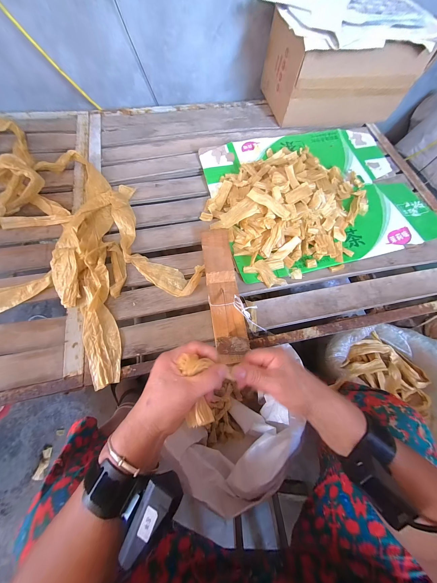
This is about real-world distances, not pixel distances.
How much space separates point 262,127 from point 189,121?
0.223 meters

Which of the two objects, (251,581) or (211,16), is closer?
(251,581)

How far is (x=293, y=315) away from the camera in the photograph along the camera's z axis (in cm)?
40.5

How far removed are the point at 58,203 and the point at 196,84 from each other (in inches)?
23.28

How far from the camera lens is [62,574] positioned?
17.8cm

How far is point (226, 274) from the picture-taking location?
0.974 ft

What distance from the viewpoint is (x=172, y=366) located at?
23.5 centimetres

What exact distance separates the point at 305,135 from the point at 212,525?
1.112 metres

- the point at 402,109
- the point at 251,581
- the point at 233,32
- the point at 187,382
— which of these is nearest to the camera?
the point at 187,382

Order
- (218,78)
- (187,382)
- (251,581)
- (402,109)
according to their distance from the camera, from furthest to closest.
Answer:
(402,109) > (218,78) > (251,581) > (187,382)

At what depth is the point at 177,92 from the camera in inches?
26.70

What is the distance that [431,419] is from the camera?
477mm

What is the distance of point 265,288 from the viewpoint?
41.7 cm

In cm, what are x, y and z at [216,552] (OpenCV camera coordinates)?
(-0.3, 38.5, 30.1)

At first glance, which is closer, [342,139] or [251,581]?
[251,581]

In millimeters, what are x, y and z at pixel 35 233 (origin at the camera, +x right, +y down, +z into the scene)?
(-411, -130, 457)

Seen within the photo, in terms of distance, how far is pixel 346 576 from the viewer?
0.888 ft

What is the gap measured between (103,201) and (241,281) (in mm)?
376

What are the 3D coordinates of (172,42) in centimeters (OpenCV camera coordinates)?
(-12.9, -70.2, 57.5)

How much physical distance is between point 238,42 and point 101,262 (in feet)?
2.490

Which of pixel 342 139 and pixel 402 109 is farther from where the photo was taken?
pixel 402 109

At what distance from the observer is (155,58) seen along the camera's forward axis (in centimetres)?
59.8

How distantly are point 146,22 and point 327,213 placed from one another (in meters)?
0.690
